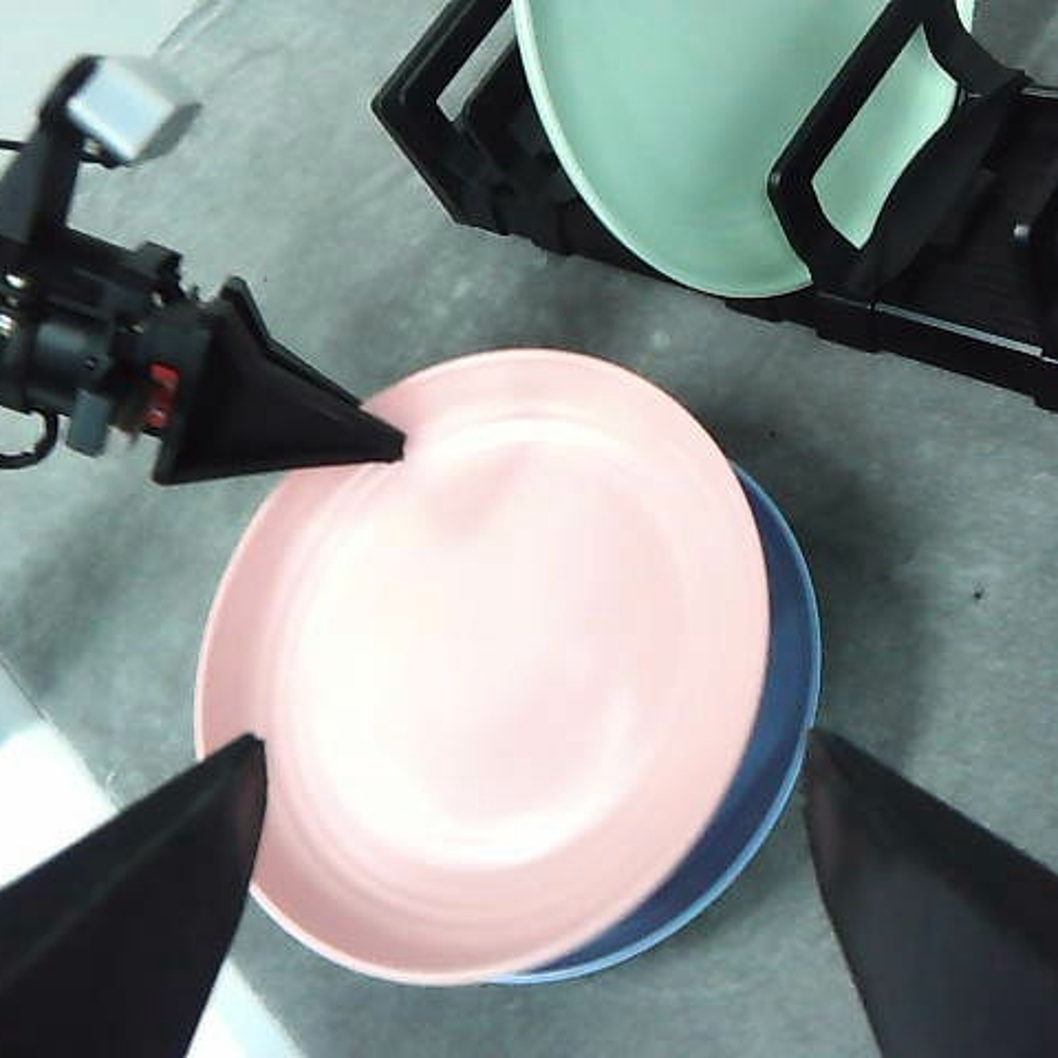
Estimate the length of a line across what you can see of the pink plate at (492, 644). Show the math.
True size: about 19.3 cm
Opposite edges: (257, 896), (712, 440)
Size in the image = sqrt((712 - 257)^2 + (896 - 440)^2) = 644 px
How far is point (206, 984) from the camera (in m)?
0.106
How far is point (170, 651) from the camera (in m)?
0.473
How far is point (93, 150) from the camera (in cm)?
30.5
